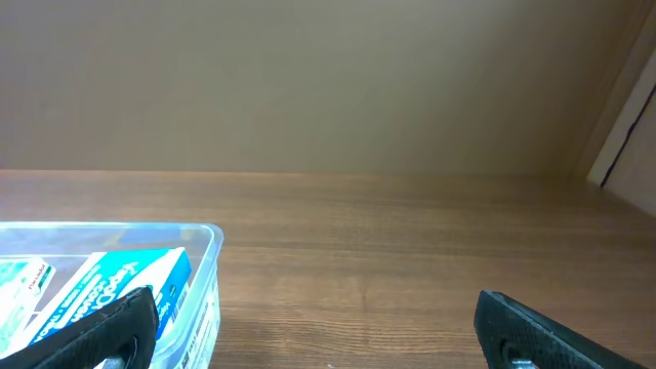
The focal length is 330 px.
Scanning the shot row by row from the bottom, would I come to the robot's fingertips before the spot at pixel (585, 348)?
No.
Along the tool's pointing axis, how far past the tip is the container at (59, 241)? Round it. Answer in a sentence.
In the gripper's forward direction, the gap from the tips to the container at (59, 241) measures 0.17 metres.
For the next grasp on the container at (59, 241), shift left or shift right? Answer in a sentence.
To grasp the container at (59, 241), the jaws have to slide left.
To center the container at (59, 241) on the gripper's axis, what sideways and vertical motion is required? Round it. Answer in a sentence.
Aligning the claw with the container at (59, 241) in the tool frame takes 0.24 metres left and 0.10 metres down.
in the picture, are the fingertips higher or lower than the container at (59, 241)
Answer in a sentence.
The fingertips are lower in the picture.
